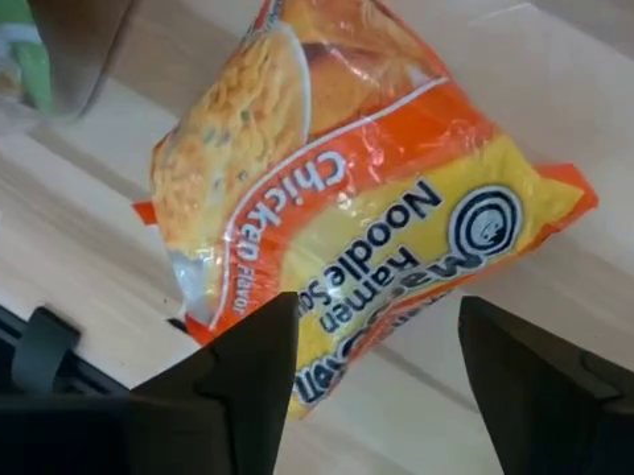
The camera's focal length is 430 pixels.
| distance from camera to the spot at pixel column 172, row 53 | 164mm |
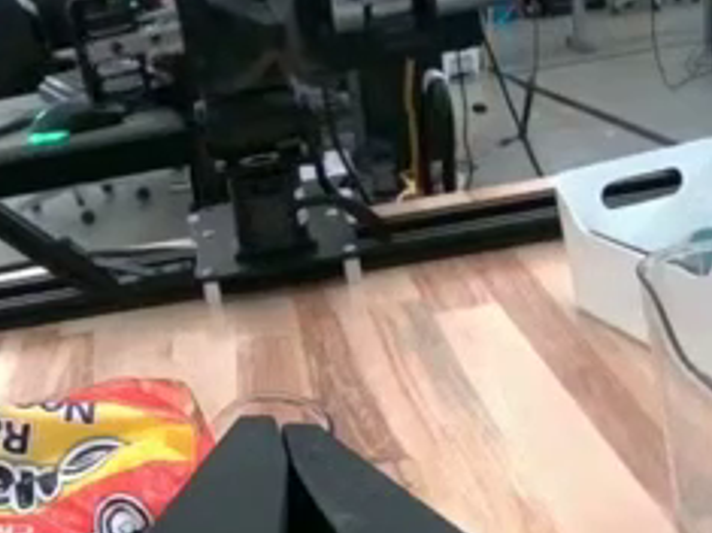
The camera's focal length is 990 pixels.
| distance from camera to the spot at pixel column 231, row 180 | 750mm |
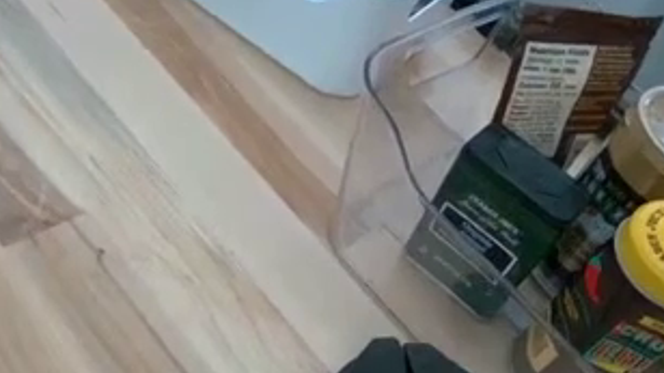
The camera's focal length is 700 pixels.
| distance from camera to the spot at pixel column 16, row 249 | 321mm |
